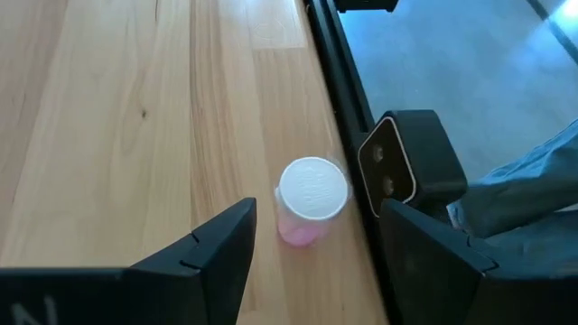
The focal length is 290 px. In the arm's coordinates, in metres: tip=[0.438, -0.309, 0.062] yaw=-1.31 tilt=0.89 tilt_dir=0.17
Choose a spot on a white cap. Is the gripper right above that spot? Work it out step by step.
White cap: pixel (313, 189)
Spot straight below the gripper: (318, 216)
Gap right in the image ≈ -0.001 m
Gap up in the image ≈ 0.011 m
Image right, in the arm's axes = (cos(yaw), sin(yaw)) = (cos(-1.31), sin(-1.31)) = (0.258, -0.966)
Image up, in the arm's axes = (-sin(yaw), cos(yaw)) = (0.966, 0.258)
Move = gap right × image right + gap up × image up = -0.001 × (0.258, -0.966) + 0.011 × (0.966, 0.258) = (0.010, 0.004) m
Target = tip + move = (0.438, -0.309) + (0.010, 0.004) = (0.448, -0.305) m
Distance to move = √(0.010² + 0.004²) = 0.011 m
Lined up (within 0.02 m)? 0.011 < 0.02, so yes
